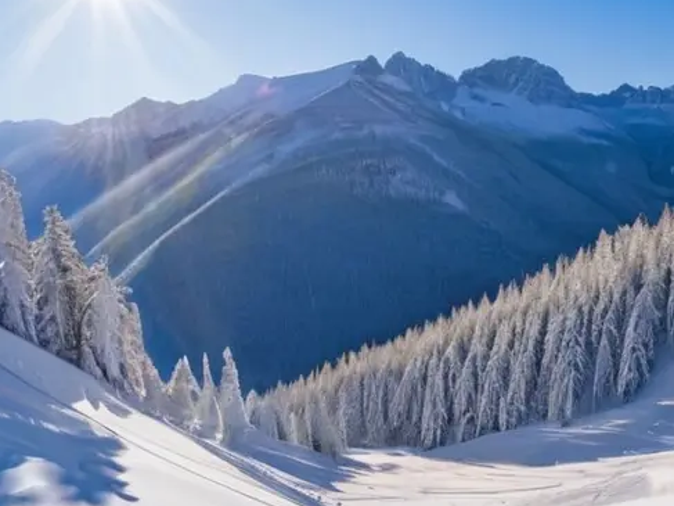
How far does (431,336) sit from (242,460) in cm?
5286

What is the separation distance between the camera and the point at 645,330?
208ft

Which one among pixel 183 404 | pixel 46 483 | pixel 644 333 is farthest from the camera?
pixel 644 333

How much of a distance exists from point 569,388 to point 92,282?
44.3 m

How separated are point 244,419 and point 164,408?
532 cm

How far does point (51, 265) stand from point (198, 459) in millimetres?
19772

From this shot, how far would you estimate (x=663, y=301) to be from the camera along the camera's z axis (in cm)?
6641

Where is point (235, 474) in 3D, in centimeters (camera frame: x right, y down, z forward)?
(-293, 653, 2068)

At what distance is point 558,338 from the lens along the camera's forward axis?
6546cm

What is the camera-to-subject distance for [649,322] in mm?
63819

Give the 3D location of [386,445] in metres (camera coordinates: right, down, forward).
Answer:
(5.94, 22.44, 80.08)

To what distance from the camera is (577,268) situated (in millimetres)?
74718

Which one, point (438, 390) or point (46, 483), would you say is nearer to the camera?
point (46, 483)

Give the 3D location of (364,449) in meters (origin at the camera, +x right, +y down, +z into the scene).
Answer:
(2.94, 20.01, 70.12)

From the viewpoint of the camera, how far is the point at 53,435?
14.1 m

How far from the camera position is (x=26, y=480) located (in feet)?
34.5

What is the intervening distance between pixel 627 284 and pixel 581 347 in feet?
29.6

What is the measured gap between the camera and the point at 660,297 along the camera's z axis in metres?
66.0

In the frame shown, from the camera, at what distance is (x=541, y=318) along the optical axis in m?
68.9

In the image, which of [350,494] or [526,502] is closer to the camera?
[526,502]

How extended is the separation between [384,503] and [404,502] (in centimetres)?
110

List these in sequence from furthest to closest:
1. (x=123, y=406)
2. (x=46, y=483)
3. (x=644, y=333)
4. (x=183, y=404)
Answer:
(x=644, y=333) → (x=183, y=404) → (x=123, y=406) → (x=46, y=483)

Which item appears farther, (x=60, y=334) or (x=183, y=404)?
(x=183, y=404)
